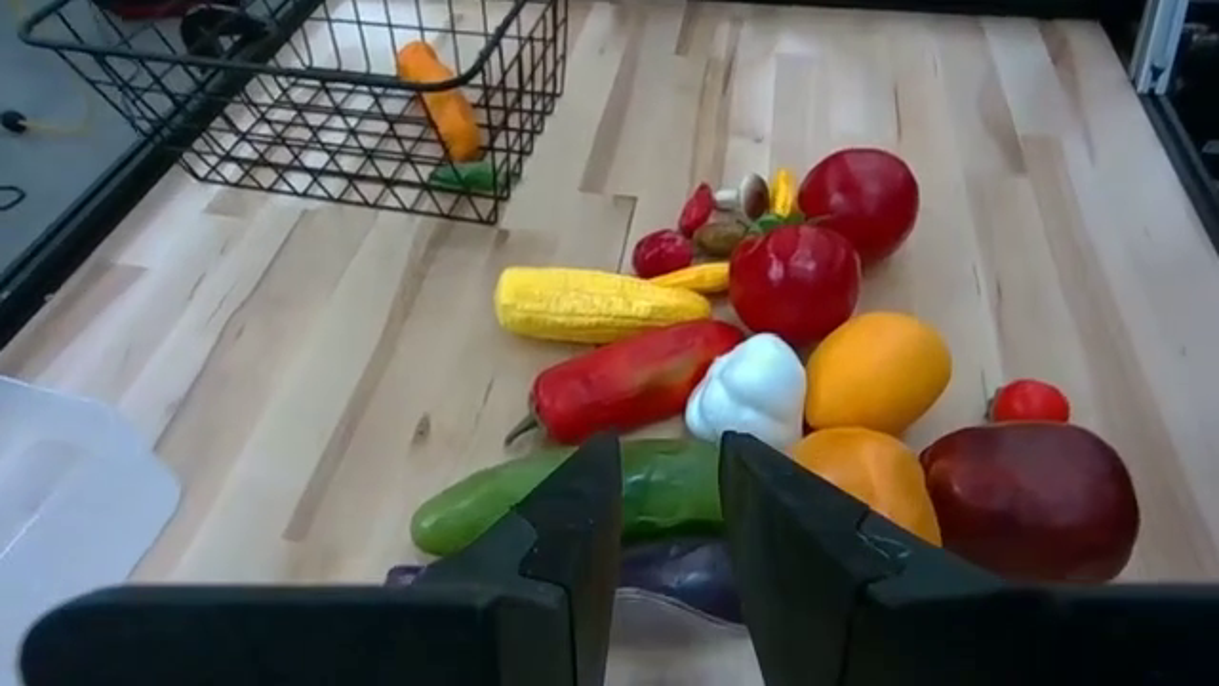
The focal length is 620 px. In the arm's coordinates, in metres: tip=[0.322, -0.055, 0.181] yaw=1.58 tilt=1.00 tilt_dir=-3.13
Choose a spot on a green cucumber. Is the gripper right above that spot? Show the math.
Green cucumber: pixel (480, 504)
Spot straight below the gripper: (645, 663)
Gap right in the picture ≈ -0.070 m
Gap up in the picture ≈ 0.059 m
Picture right, in the arm's axes = (cos(yaw), sin(yaw)) = (cos(1.58), sin(1.58)) = (-0.009, 1.000)
Picture up, in the arm's axes = (-sin(yaw), cos(yaw)) = (-1.000, -0.009)
Move = gap right × picture right + gap up × picture up = -0.070 × (-0.009, 1.000) + 0.059 × (-1.000, -0.009) = (-0.058, -0.071) m
Target = tip + move = (0.322, -0.055) + (-0.058, -0.071) = (0.264, -0.126) m
Length of the move = √((-0.058)² + (-0.071)²) = 0.092 m
Lined up (within 0.02 m)? 0.092 ≥ 0.02, so no
